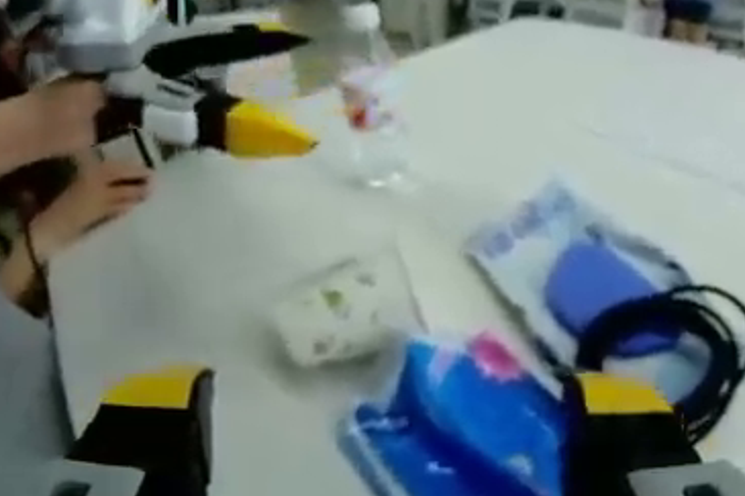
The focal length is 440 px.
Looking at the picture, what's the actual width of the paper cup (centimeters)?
Around 5.5 cm
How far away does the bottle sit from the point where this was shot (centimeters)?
Around 38.5 cm
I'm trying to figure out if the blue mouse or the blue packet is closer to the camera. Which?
The blue packet
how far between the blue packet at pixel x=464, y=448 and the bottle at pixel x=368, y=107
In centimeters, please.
Around 29.0 cm
